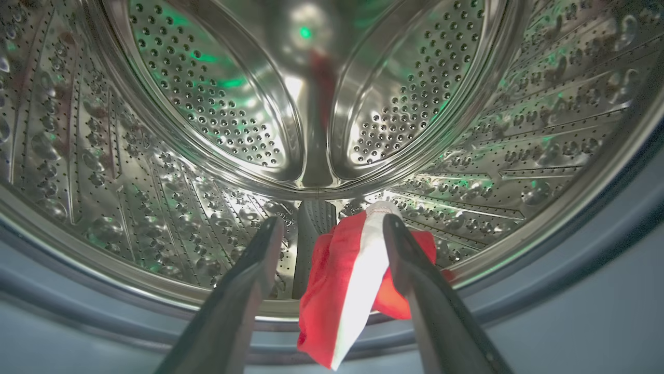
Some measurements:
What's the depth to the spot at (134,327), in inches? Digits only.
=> 5.3
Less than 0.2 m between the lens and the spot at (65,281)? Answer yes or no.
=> Yes.
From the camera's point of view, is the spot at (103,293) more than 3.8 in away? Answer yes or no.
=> Yes.
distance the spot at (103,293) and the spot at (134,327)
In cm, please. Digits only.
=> 2.5
